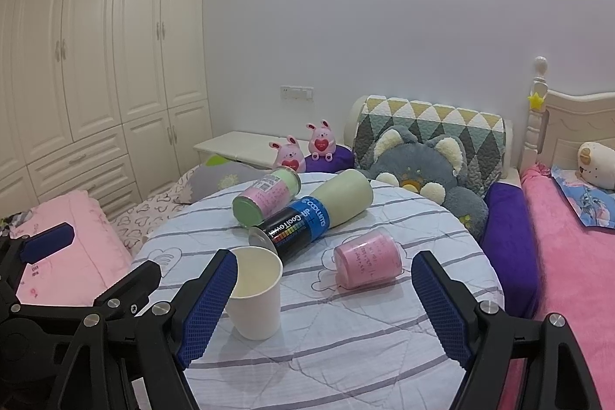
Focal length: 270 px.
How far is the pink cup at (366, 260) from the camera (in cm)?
32.5
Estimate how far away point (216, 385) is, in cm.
19.0
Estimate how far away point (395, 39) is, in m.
1.105
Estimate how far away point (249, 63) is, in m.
1.633
